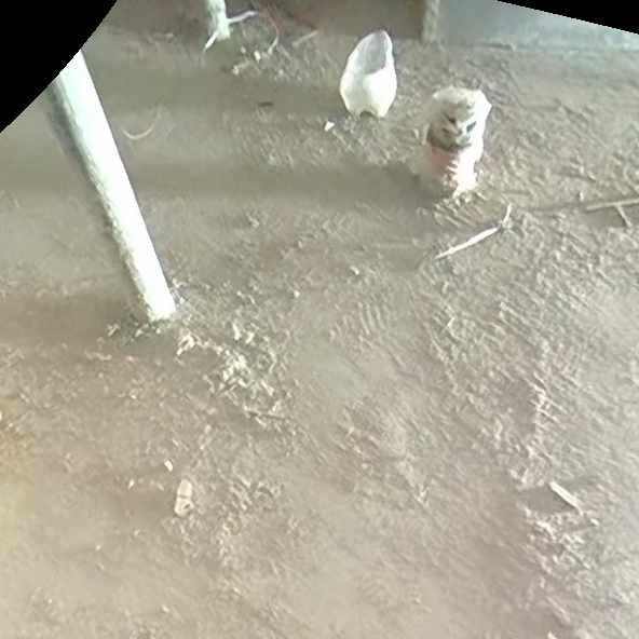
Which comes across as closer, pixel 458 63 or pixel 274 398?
pixel 274 398

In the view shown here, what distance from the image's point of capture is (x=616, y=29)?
3.012 feet

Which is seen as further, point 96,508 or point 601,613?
point 96,508

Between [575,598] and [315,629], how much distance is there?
0.754 ft

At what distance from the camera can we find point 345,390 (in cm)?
69.7

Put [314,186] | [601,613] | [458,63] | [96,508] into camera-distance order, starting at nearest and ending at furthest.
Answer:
1. [601,613]
2. [96,508]
3. [314,186]
4. [458,63]

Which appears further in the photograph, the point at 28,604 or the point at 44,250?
the point at 44,250

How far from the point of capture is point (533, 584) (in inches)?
22.50

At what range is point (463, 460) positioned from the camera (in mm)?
640

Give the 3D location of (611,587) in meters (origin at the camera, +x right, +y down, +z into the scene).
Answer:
(0.257, 0.236, 0.565)

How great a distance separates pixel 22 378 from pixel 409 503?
43.6 cm

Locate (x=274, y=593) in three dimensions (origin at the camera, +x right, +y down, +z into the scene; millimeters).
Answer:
(-40, 243, 568)

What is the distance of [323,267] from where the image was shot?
79.7 centimetres

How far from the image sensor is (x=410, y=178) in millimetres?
853

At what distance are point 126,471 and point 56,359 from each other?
0.17 metres

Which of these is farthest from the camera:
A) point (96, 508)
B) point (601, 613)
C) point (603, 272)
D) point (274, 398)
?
point (603, 272)

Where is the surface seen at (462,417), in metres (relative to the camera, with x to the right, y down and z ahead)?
(0.151, 0.103, 0.675)

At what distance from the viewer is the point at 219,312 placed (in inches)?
29.70

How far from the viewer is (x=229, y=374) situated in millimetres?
701

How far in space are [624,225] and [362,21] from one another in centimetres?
61.9

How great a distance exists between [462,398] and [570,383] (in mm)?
118

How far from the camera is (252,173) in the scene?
899mm

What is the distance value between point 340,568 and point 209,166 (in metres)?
0.57
